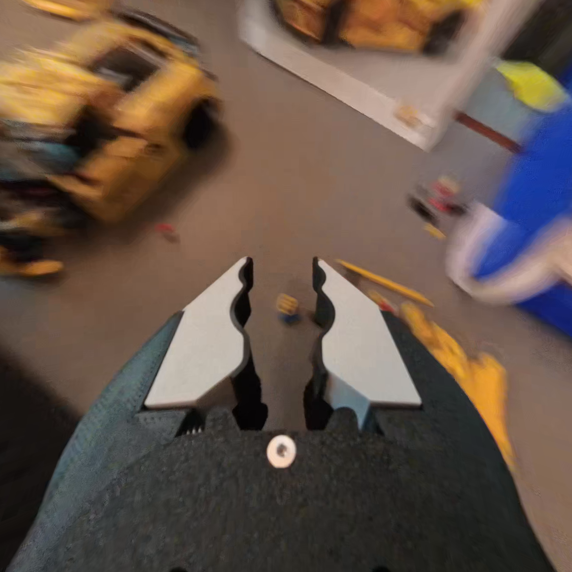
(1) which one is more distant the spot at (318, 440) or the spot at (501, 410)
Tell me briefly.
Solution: The spot at (501, 410), I'd say.
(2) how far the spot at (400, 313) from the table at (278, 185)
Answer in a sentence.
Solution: It comes to 17.8cm.
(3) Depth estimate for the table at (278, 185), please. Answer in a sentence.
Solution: Its depth is about 25.6cm.
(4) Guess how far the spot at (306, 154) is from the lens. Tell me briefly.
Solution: Estimated at 27.3cm.
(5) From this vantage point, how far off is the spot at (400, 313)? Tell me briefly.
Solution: 22.2cm from the camera.
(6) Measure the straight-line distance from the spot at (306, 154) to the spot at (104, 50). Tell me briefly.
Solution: roughly 21.0cm
